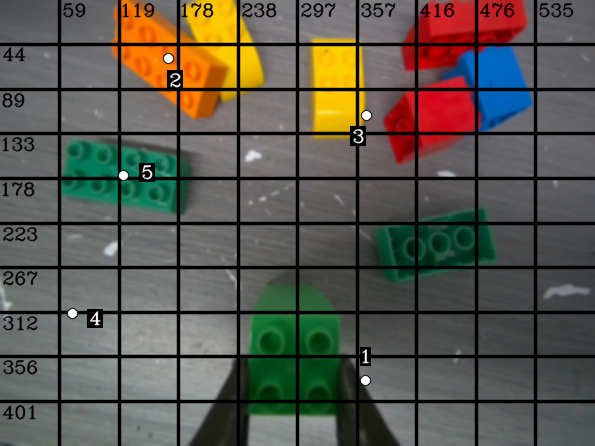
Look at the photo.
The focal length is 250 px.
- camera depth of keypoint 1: 16.0 centimeters
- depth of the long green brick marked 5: 14.3 centimeters
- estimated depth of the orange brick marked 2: 14.0 centimeters
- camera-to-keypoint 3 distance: 17.5 centimeters
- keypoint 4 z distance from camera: 15.2 centimeters
